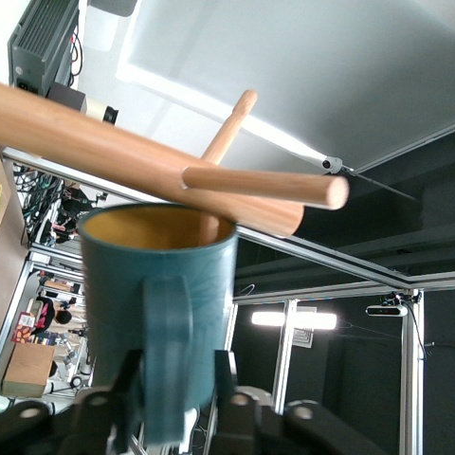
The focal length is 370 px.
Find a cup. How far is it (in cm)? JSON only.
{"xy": [158, 288], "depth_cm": 13.3}
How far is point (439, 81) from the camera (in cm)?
259.2
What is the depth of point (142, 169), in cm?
16.6
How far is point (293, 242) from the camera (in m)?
0.95
